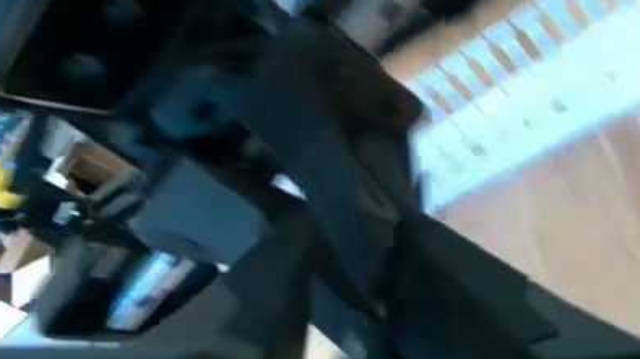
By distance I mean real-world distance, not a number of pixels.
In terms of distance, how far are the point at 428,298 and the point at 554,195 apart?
18.5 centimetres

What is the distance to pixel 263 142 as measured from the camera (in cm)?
13.2

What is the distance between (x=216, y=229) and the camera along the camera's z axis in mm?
140

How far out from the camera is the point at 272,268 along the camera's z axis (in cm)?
7.7

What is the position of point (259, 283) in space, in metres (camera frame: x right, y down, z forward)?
(-0.008, 0.014, 0.073)

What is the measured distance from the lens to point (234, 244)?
13.9 cm

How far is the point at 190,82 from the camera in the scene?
0.140m

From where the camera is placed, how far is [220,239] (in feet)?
0.459

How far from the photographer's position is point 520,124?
257mm

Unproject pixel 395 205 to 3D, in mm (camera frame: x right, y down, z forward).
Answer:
(18, 6, 131)

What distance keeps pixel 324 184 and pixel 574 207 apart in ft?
0.533

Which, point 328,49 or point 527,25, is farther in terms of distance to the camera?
point 527,25

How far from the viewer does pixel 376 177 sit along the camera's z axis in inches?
5.16

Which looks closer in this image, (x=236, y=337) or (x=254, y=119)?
(x=236, y=337)

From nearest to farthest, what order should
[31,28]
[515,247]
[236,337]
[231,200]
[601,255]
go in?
[236,337], [31,28], [231,200], [601,255], [515,247]

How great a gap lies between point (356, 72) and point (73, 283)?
0.107 metres

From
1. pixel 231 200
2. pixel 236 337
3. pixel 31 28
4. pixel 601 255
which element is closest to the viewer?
pixel 236 337

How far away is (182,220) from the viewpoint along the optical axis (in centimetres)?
14.2

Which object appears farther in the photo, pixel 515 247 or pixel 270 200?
pixel 515 247

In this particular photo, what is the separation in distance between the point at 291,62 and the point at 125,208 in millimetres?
584

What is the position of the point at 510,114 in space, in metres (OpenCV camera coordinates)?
(0.091, -0.031, 0.253)

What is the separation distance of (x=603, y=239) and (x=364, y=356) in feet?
0.508

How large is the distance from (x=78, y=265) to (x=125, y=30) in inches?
3.07
